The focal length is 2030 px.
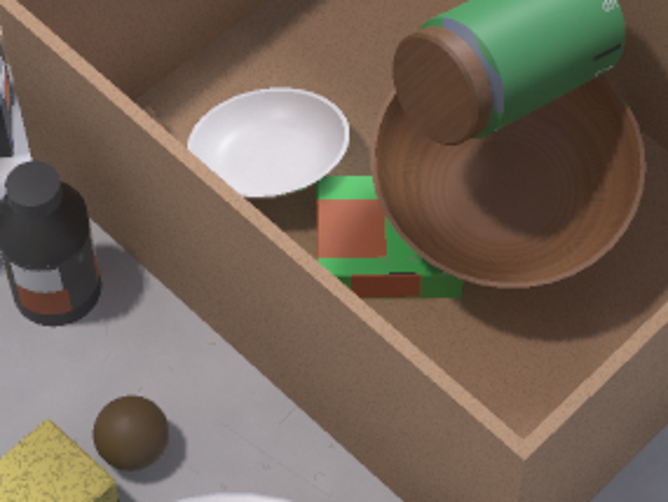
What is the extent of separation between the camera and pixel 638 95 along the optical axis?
1271 millimetres

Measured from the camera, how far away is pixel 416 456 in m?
1.104

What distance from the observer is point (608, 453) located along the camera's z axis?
112.3 cm

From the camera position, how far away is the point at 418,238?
1.194m

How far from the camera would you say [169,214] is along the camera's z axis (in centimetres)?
115.2

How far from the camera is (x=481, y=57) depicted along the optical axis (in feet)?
3.606

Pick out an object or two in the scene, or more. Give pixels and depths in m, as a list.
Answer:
- ball (130, 432): 1.146 m
- bowl (270, 141): 1.275 m

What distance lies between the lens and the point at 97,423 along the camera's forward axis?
1.157 meters
